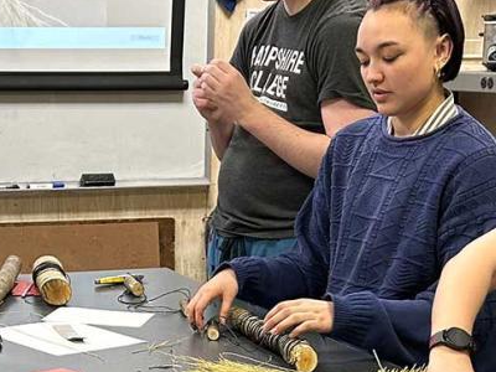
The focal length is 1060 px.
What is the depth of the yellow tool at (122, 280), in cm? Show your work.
Edge pixels: (94, 282), (144, 288)
Real span across the view ≈ 12.5 cm
Span in pixels = sqrt((144 - 94)^2 + (288 - 282)^2) = 50 px
Distance from the camera = focal length * real span / span in pixels = 1060 * 12.5 / 50 = 265.0 cm
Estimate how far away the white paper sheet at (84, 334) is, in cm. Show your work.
Edge pixels: (0, 335), (143, 342)
Real span across the view ≈ 29.1 cm
Span in pixels = sqrt((143 - 0)^2 + (342 - 335)^2) = 143 px
Distance from the camera = focal length * real span / span in pixels = 1060 * 29.1 / 143 = 215.7 cm
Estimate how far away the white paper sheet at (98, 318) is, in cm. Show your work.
Edge pixels: (48, 313), (148, 321)
Real span across the view ≈ 22.2 cm
Span in pixels = sqrt((148 - 48)^2 + (321 - 313)^2) = 100 px
Distance from the camera = focal length * real span / span in pixels = 1060 * 22.2 / 100 = 235.3 cm
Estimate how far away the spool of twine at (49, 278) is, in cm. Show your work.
Edge pixels: (39, 257), (63, 306)
Real span across the view ≈ 12.9 cm
Span in pixels = sqrt((63 - 39)^2 + (306 - 257)^2) = 55 px
Distance from the camera = focal length * real span / span in pixels = 1060 * 12.9 / 55 = 248.6 cm
